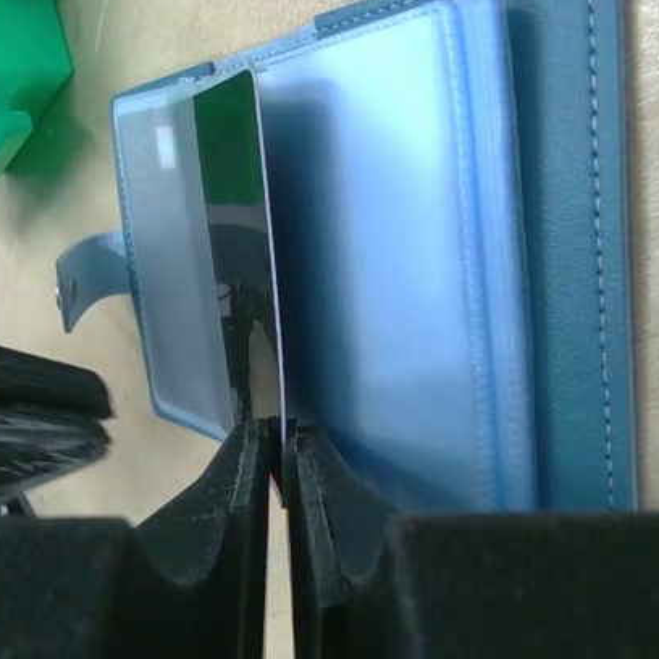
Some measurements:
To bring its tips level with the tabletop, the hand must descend 0.8 inches.
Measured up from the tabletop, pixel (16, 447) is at 2.2 inches.
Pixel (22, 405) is 2.0 inches above the tabletop.
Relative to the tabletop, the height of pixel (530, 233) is 0.0 inches.
